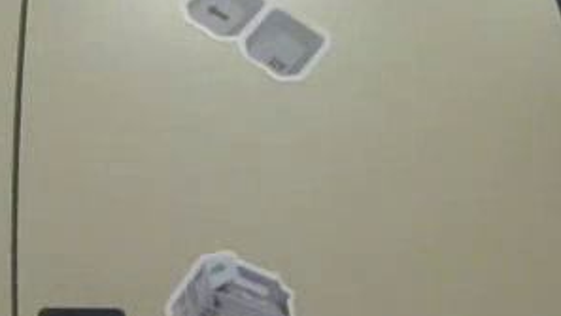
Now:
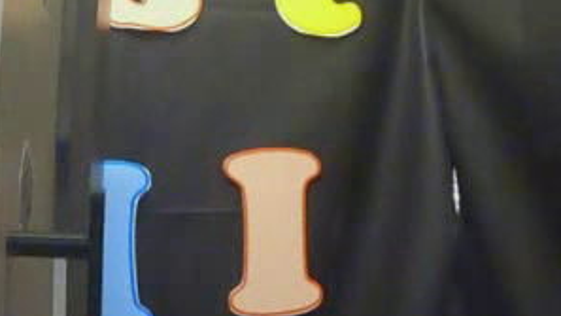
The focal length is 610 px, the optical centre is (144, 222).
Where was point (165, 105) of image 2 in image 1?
hidden
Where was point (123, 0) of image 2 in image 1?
hidden
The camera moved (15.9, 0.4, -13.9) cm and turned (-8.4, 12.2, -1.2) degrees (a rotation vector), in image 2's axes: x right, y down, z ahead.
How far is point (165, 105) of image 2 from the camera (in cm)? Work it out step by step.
Same point in image 1: hidden, so can't triangulate
Depth by eye ~ 93.2 cm
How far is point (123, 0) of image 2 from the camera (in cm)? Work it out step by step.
Same point in image 1: hidden, so can't triangulate
Depth by eye ~ 92.6 cm
